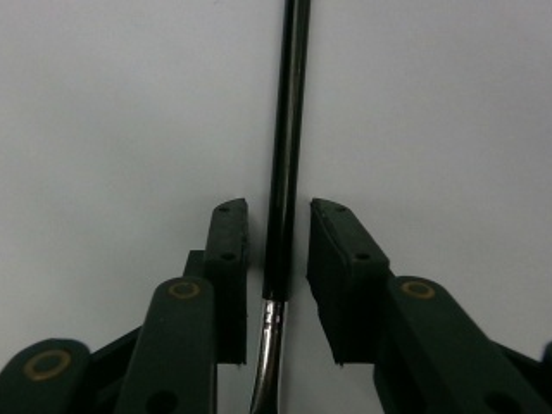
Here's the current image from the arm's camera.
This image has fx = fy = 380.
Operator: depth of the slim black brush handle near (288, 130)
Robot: Approx. 0.108m.
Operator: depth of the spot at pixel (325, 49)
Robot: Approx. 0.111m.
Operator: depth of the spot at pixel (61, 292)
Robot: Approx. 0.108m.
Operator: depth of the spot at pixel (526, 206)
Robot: Approx. 0.116m.
